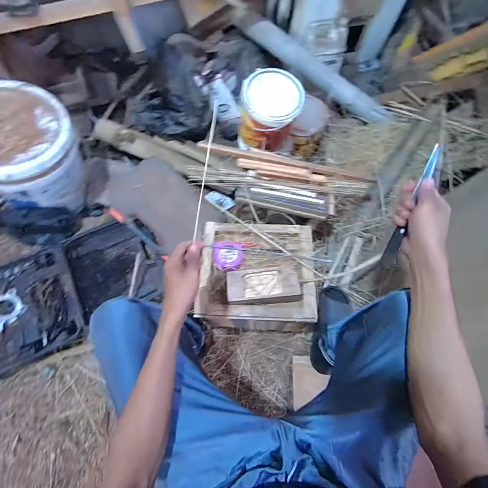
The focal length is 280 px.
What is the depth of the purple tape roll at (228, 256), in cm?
72.7
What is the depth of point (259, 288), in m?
0.65
